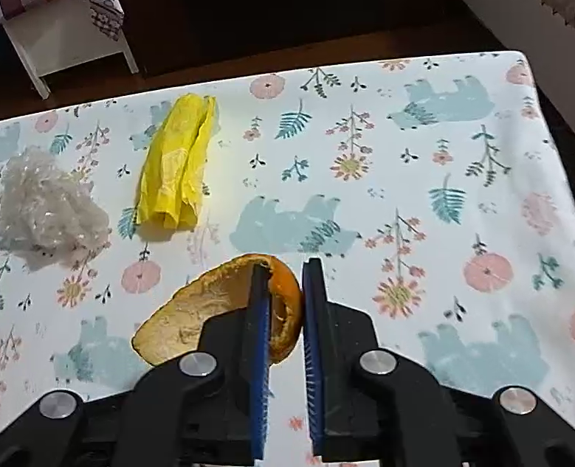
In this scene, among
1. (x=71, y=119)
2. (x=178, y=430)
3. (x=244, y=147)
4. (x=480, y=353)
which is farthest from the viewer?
(x=71, y=119)

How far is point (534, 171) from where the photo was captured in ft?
0.71

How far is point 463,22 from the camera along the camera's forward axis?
1162 mm

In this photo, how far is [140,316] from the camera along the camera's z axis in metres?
0.22

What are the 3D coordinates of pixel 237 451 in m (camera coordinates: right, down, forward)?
(-0.008, 0.038, 0.072)

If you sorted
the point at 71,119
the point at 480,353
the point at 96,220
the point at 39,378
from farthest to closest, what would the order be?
the point at 71,119
the point at 96,220
the point at 39,378
the point at 480,353

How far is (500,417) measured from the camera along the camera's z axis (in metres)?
0.07

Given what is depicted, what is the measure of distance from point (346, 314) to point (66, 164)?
0.901 ft

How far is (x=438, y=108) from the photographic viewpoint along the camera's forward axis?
26.5cm

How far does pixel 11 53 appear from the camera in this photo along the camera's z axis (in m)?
1.57

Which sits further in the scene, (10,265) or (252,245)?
(10,265)

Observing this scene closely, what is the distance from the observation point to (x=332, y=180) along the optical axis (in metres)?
0.25

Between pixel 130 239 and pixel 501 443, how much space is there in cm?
22.6

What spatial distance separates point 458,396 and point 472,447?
0.01 meters

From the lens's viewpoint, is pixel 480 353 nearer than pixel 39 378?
Yes

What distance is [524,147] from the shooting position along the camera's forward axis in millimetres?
228

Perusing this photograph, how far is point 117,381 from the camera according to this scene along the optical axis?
0.655 ft

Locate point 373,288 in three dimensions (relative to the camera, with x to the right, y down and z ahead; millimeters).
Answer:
(39, 26, 207)

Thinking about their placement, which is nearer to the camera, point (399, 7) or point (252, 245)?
point (252, 245)

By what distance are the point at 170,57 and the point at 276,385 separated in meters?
1.23

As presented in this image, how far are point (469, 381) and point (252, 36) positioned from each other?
1.18 metres

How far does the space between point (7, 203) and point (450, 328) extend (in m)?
0.26

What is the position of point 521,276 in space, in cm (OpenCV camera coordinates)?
(10.7, 2.3, 19.0)
